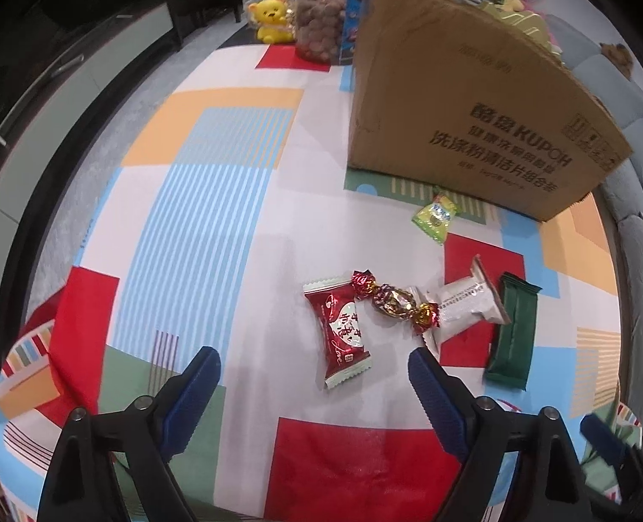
Q: Taking depth into account, what's the distance between the point at (x=325, y=490) and the point at (x=430, y=299) in cm? Roughly is fine. Just the number.
A: 15
Q: So how far away from us is the point at (x=500, y=158) in this picture in cm? Roughly is fine. Just the number.
A: 15
Q: What's the distance to the point at (x=430, y=299) from the camera position in cm? Roughly is fine. Just the number.
A: 16
Q: Say whether the point at (x=325, y=490) is located less than 20 cm from the camera that shot this.
A: Yes.
Q: The point at (x=193, y=334) is how far from the camera in cm? Roughly is fine. Just the number.
A: 16
